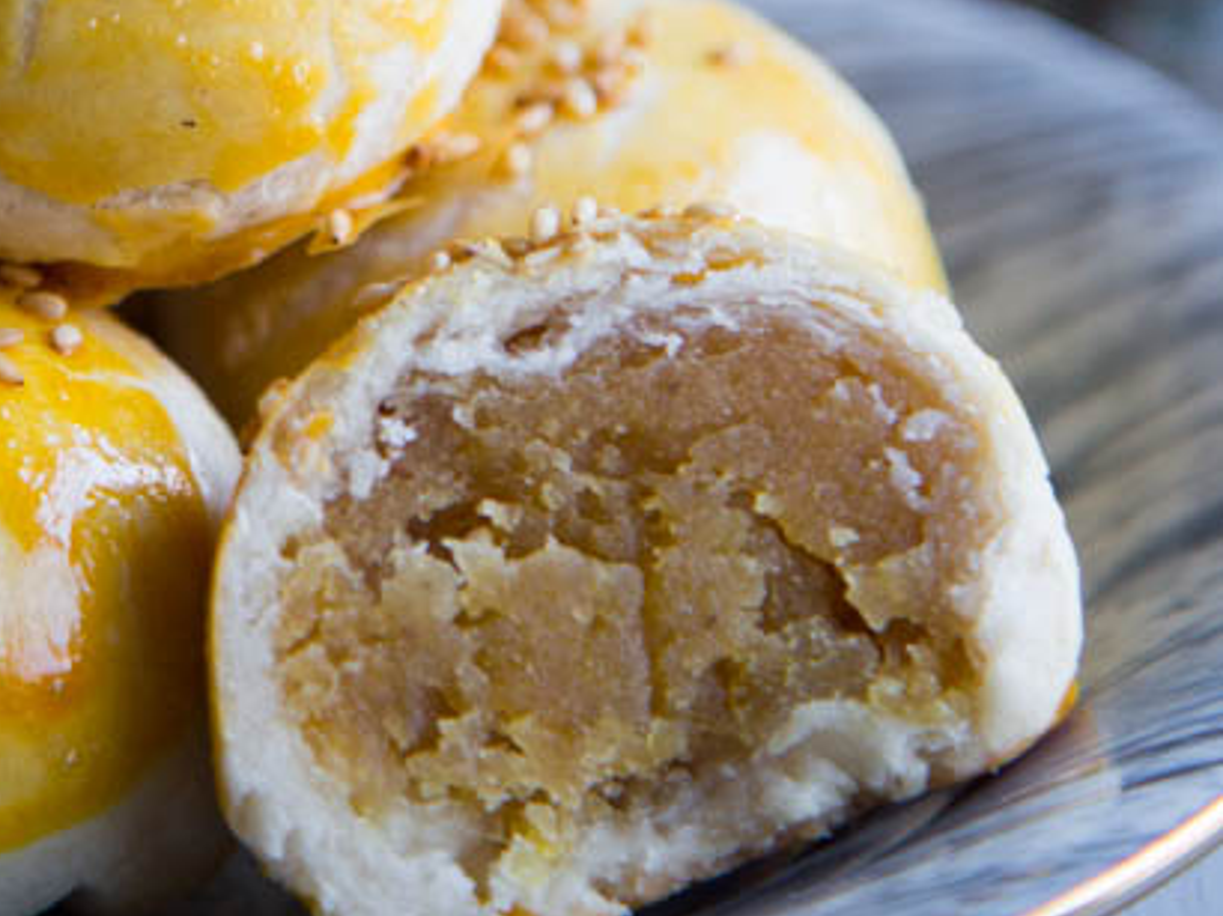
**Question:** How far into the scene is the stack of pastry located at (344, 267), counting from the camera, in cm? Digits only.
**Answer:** 32.8

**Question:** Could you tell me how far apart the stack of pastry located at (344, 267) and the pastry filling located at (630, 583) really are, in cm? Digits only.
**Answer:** 3.4

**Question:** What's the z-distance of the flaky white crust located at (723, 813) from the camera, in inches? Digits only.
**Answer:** 12.0

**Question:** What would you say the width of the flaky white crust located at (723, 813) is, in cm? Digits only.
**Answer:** 5.2

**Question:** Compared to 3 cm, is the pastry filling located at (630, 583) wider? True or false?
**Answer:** true

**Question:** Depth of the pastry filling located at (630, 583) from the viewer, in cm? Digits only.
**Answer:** 30.4

